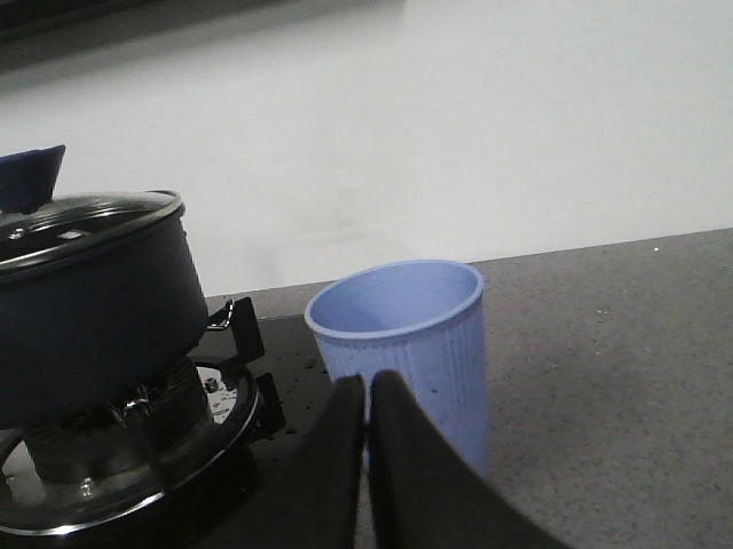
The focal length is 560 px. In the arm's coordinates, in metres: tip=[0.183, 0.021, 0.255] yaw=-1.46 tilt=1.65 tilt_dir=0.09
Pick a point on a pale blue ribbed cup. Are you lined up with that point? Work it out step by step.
Pale blue ribbed cup: at (401, 343)
Going straight down, the gripper lands: below the picture
Error right in the picture ≈ 0.005 m
Error up in the picture ≈ 0.097 m
Picture right, in the arm's axes = (cos(yaw), sin(yaw)) = (cos(-1.46), sin(-1.46)) = (0.111, -0.994)
Picture up, in the arm's axes = (-sin(yaw), cos(yaw)) = (0.994, 0.111)
Move = error right × picture right + error up × picture up = 0.005 × (0.111, -0.994) + 0.097 × (0.994, 0.111) = (0.097, 0.006) m
Target = tip + move = (0.183, 0.021) + (0.097, 0.006) = (0.280, 0.027) m
Distance to move = √(0.097² + 0.006²) = 0.097 m
Lined up (within 0.02 m)? 0.097 ≥ 0.02, so no
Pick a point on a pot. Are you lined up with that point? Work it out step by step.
Pot: at (92, 308)
Going straight down, the gripper lands: below the picture
Error right in the picture ≈ -0.139 m
Error up in the picture ≈ 0.158 m
Picture right, in the arm's axes = (cos(yaw), sin(yaw)) = (cos(-1.46), sin(-1.46)) = (0.111, -0.994)
Picture up, in the arm's axes = (-sin(yaw), cos(yaw)) = (0.994, 0.111)
Move = error right × picture right + error up × picture up = -0.139 × (0.111, -0.994) + 0.158 × (0.994, 0.111) = (0.142, 0.156) m
Target = tip + move = (0.183, 0.021) + (0.142, 0.156) = (0.325, 0.177) m
Distance to move = √(0.142² + 0.156²) = 0.211 m
Lined up (within 0.02 m)? 0.211 ≥ 0.02, so no
